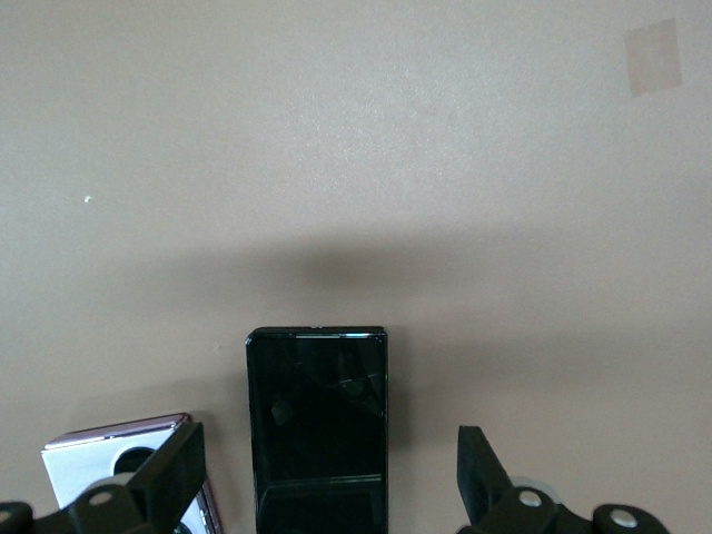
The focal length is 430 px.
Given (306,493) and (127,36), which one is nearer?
(127,36)

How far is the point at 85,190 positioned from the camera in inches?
8.35

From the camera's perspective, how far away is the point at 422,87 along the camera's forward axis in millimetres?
202

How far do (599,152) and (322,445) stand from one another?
0.199 m

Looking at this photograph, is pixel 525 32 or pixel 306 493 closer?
pixel 525 32

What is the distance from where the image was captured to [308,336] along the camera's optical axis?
21.2 cm

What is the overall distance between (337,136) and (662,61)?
0.154 m

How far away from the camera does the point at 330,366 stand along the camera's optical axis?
0.700 ft

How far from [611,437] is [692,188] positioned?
0.134 metres

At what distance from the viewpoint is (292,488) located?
22.4 cm

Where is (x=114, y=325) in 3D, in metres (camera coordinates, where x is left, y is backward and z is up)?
(0.128, -0.224, -0.028)

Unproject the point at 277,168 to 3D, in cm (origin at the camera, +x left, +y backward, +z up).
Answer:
(4.0, -20.9, 5.0)

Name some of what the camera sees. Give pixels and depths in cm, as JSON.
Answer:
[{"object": "lilac-white squarish phone", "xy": [117, 461], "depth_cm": 21.9}, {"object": "longer black slab phone", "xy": [319, 427], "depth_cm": 21.9}]

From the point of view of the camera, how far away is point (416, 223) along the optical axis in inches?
8.37

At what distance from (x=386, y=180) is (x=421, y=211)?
2.3 centimetres

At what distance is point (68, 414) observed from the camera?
0.232 m

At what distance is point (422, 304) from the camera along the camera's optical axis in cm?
21.9
